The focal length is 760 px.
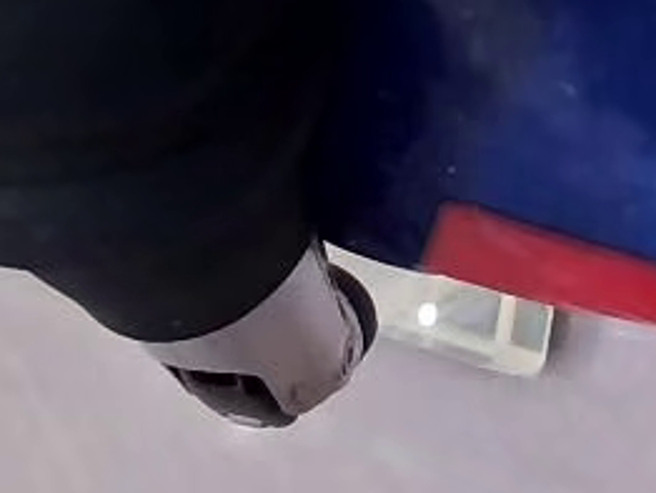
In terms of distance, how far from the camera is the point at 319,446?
316 millimetres

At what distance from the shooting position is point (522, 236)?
0.231ft

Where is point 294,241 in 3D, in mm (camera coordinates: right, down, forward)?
(-3, -1, 75)

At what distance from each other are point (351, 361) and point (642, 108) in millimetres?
50

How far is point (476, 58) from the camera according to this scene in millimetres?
67

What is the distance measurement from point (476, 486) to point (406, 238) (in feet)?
0.727

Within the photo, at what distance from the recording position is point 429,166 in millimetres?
72

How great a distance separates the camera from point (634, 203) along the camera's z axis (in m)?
0.064

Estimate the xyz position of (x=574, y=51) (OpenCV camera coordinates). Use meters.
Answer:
(0.020, -0.016, 0.062)

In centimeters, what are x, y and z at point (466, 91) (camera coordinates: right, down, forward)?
(1.2, -1.4, 6.8)

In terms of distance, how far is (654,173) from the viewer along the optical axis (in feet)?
0.203

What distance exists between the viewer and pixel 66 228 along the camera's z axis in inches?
2.38

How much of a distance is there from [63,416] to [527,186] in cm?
39.9

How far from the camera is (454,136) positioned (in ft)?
0.230

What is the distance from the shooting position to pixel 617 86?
0.201 feet

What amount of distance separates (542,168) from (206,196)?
29 mm
